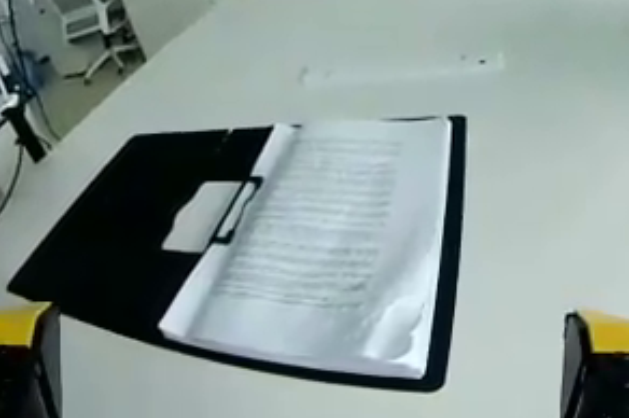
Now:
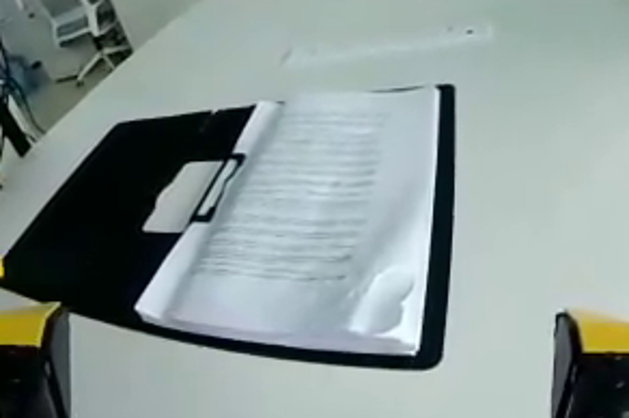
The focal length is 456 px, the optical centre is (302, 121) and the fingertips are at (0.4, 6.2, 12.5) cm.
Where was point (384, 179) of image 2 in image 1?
[397, 210]
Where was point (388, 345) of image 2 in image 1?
[398, 370]
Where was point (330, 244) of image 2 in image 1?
[345, 272]
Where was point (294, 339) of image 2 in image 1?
[311, 361]
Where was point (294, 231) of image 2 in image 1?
[310, 258]
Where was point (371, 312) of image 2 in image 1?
[383, 339]
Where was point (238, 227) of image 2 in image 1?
[256, 251]
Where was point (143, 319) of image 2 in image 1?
[165, 337]
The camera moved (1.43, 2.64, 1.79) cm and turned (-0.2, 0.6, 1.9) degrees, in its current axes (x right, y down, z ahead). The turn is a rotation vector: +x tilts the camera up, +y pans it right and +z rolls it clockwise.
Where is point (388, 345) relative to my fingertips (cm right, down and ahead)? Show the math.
Match in image 1: (398, 370)
Lens distortion: too large to triangulate
Depth by eye ≈ 24.9 cm
Right of the camera ≈ 5.2 cm
Down from the camera ≈ 13.6 cm
Offset = (right, down, depth) − fingertips = (5.2, 13.6, 24.9) − (0.4, 6.2, 12.5) = (4.8, 7.4, 12.4) cm
Would closing now pinch that exact spot? no
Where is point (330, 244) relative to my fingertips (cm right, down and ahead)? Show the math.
Match in image 1: (345, 272)
Lens distortion: too large to triangulate
Depth by eye ≈ 33.0 cm
Right of the camera ≈ 2.1 cm
Down from the camera ≈ 9.1 cm
Offset = (right, down, depth) − fingertips = (2.1, 9.1, 33.0) − (0.4, 6.2, 12.5) = (1.7, 2.9, 20.5) cm
Would closing now pinch that exact spot? no
